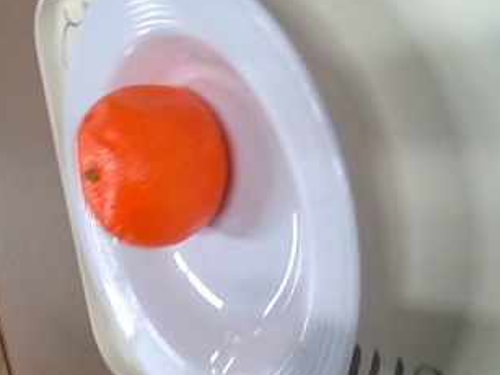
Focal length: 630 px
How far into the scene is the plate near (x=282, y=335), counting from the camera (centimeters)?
It's roughly 29.7 centimeters from the lens.
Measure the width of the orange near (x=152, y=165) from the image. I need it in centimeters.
About 6.9 centimeters, judging by the image.
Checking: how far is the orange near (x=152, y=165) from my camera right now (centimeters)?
Around 27.1 centimeters.
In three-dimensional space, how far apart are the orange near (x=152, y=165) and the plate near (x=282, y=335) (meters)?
Straight line: 0.100 meters.
